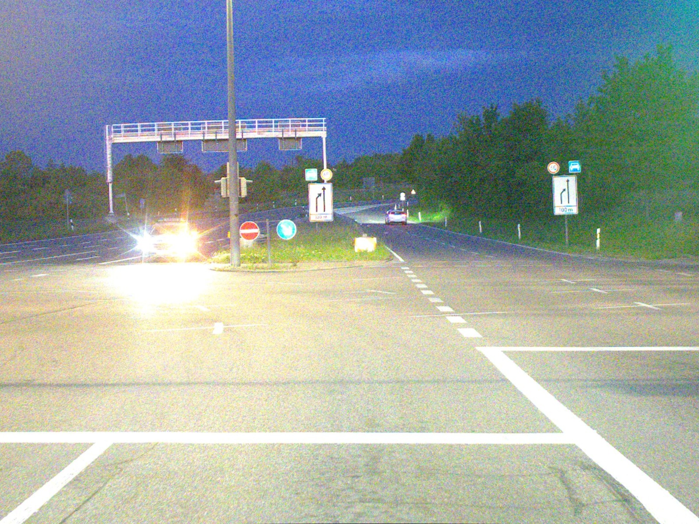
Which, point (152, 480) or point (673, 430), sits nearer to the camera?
point (152, 480)

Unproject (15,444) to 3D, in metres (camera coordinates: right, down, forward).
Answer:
(-2.34, 1.27, 10.55)

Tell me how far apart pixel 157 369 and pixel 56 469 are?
6246mm

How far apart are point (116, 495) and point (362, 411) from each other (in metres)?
4.07

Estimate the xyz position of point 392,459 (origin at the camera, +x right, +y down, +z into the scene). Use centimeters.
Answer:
(28, 129, 980)

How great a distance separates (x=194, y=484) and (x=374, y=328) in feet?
43.2

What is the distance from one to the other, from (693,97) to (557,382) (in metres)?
63.0

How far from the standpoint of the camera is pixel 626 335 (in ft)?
67.4

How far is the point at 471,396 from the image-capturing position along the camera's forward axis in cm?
1341

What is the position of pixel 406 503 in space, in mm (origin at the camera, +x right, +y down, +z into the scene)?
(320, 1335, 8329)

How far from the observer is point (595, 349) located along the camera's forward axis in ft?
59.9

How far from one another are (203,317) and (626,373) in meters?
10.6

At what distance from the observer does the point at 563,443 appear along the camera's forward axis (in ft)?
34.5

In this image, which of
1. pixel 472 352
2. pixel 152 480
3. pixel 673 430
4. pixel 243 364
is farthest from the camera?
pixel 472 352

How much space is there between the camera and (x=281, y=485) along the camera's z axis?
8868 mm

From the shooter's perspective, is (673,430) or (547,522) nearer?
(547,522)

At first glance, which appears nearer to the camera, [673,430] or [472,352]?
[673,430]

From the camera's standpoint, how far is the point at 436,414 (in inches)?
478

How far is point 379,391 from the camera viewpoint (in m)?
13.7

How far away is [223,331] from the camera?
21.5m

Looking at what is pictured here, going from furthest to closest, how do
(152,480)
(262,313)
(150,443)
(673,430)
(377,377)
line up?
1. (262,313)
2. (377,377)
3. (673,430)
4. (150,443)
5. (152,480)

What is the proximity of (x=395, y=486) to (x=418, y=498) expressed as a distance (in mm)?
411

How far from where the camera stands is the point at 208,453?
33.2 feet
